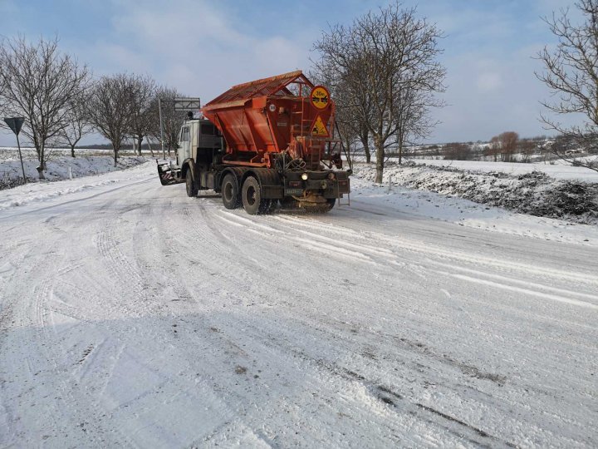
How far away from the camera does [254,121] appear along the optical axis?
980 centimetres

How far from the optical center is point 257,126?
9797 mm

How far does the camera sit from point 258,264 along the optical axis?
5348 millimetres

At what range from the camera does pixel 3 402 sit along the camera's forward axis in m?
2.38

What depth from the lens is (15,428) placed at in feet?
7.11

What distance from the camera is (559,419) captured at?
2.27 meters

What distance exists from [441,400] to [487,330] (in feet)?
4.28

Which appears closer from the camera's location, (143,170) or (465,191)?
(465,191)

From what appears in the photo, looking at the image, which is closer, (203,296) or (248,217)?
(203,296)

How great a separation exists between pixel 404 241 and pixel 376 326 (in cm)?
370

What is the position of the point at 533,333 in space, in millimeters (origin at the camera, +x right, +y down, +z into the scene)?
(2189, 1011, 3414)

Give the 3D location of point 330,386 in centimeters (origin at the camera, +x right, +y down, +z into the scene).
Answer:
(22, 114, 257)

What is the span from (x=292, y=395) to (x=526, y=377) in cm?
175

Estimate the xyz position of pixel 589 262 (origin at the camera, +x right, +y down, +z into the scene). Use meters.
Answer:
(4.61, 0.60, 5.81)

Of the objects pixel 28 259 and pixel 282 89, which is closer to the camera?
pixel 28 259

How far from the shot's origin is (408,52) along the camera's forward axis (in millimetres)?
15258

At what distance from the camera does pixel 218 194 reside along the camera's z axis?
14.0m

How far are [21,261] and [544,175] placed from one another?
16.2 m

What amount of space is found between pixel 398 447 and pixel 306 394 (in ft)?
2.21

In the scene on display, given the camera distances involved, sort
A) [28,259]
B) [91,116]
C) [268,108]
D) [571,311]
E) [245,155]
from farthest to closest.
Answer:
[91,116], [245,155], [268,108], [28,259], [571,311]

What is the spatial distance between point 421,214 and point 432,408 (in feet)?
28.5

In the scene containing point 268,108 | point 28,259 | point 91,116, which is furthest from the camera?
point 91,116

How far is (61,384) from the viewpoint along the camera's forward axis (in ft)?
8.41
